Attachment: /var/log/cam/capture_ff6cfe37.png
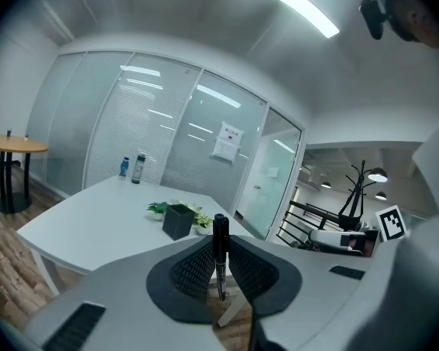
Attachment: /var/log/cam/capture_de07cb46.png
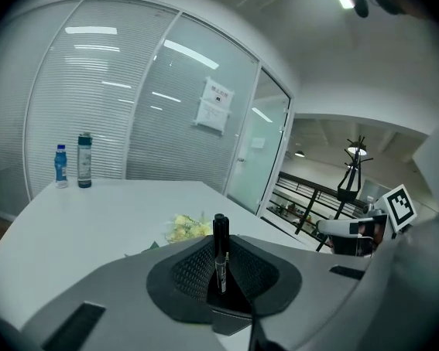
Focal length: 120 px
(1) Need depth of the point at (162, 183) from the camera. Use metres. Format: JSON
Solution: {"estimate_m": 0.73}
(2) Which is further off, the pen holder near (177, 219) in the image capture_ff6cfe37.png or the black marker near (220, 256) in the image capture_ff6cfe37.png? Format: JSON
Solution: {"estimate": "pen holder"}
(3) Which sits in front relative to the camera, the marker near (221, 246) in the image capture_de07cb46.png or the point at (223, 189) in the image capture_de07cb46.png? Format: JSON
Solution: {"estimate": "marker near (221, 246) in the image capture_de07cb46.png"}
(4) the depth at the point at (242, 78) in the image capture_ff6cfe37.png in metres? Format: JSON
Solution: {"estimate_m": 1.55}
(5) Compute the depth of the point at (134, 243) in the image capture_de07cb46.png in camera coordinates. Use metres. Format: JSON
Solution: {"estimate_m": 0.25}
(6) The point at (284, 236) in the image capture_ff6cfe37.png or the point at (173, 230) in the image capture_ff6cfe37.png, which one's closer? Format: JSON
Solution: {"estimate": "point at (173, 230) in the image capture_ff6cfe37.png"}
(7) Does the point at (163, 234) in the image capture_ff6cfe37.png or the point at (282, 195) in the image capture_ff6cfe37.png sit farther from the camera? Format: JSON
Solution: {"estimate": "point at (282, 195) in the image capture_ff6cfe37.png"}
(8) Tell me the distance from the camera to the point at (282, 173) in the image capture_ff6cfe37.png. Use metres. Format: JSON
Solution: {"estimate_m": 2.12}
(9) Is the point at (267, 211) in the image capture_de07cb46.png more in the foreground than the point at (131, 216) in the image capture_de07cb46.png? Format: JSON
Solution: {"estimate": false}
